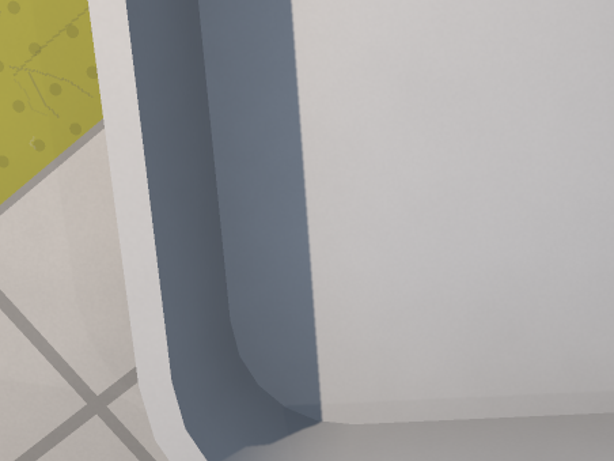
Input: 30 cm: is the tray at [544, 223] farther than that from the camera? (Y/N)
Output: N.
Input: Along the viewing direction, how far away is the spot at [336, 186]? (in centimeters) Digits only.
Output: 12.2
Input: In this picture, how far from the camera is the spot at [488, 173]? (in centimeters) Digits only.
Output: 11.7
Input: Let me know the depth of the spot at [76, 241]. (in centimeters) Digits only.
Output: 13.5
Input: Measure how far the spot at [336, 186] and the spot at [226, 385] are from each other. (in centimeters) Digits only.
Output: 4.6
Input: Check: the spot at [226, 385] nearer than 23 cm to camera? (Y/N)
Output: Y.
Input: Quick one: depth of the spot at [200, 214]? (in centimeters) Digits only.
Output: 11.5
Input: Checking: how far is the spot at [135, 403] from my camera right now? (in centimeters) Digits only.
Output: 13.9
